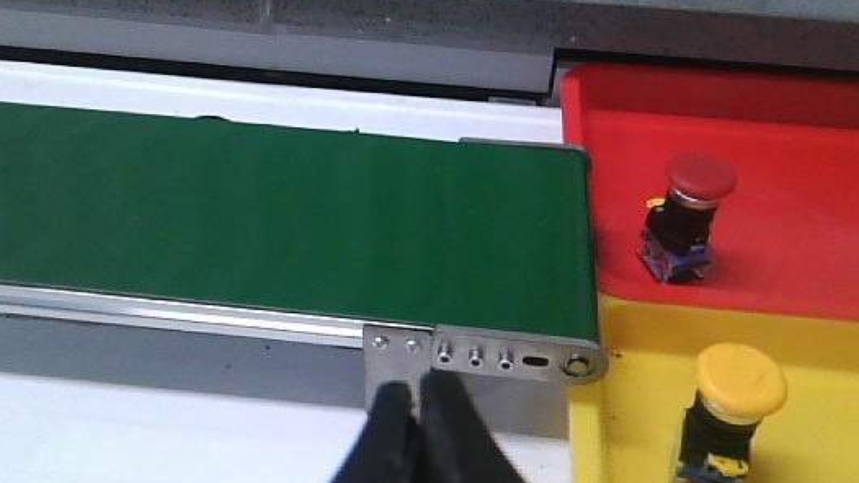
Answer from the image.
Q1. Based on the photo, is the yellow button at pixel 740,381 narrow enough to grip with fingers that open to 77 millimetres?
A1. yes

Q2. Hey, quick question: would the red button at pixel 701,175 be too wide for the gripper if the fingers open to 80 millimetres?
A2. no

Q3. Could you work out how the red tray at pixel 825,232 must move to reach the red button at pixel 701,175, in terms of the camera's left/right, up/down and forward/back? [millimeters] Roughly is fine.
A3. left 108 millimetres, up 33 millimetres, back 79 millimetres

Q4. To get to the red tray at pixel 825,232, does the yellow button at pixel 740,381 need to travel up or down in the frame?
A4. up

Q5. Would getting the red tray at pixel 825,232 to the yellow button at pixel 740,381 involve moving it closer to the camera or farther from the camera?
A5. closer

